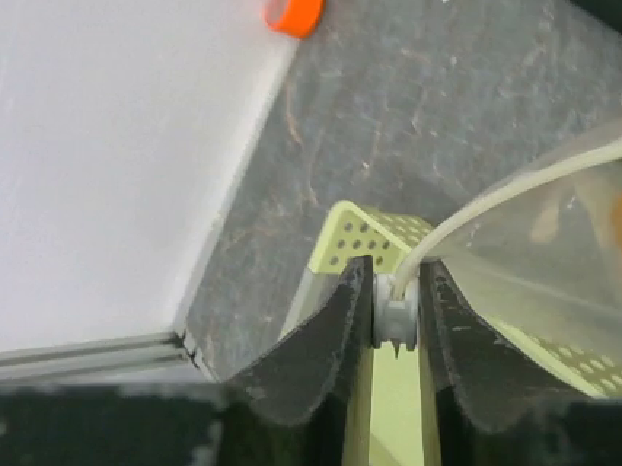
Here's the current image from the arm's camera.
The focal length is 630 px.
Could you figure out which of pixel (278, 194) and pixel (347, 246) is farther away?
Pixel (278, 194).
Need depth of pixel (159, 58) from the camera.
59.4cm.
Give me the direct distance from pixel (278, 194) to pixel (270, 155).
4.4cm.
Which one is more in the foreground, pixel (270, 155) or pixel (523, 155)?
Pixel (523, 155).
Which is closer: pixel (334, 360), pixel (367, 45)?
Pixel (334, 360).
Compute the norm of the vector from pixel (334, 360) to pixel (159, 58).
55.7cm.
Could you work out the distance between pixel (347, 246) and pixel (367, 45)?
19.1cm.
